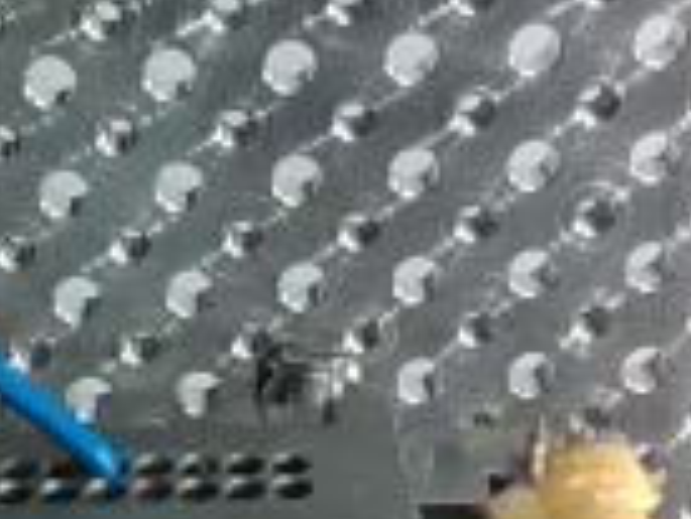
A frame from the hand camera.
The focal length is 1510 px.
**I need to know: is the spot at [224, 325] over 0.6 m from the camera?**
No

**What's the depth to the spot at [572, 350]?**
27.5 cm

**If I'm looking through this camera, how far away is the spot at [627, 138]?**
26.1 cm

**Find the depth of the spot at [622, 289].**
27.1 cm

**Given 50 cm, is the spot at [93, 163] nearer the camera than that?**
Yes

